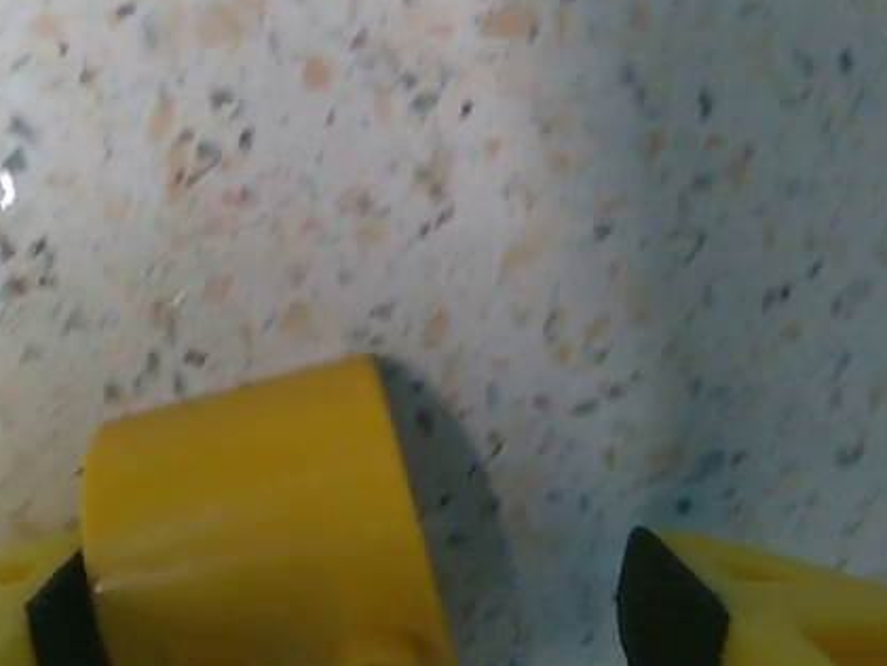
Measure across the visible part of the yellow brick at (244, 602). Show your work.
Physical span ~ 3.1 cm
Edge pixels: (104, 640), (426, 553)
Span in the image = sqrt((426 - 104)**2 + (640 - 553)**2) = 334 px
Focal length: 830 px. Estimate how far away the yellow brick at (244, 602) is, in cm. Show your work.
Depth = focal length * physical span / span in the image = 830 * 3.1 / 334 = 7.7 cm
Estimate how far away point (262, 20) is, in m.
0.081
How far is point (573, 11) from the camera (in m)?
0.083
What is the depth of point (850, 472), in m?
0.101
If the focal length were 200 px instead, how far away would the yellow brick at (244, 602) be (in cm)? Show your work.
Depth = focal length * physical span / span in the image = 200 * 3.1 / 334 = 1.9 cm
